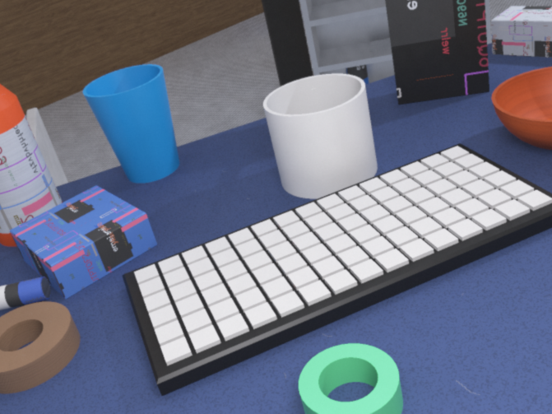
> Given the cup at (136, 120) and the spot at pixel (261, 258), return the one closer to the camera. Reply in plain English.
The spot at pixel (261, 258).
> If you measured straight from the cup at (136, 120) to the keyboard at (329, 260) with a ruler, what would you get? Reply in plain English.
Somewhere around 26 cm.
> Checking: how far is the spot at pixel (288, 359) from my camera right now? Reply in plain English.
The camera is 40 cm from the spot at pixel (288, 359).
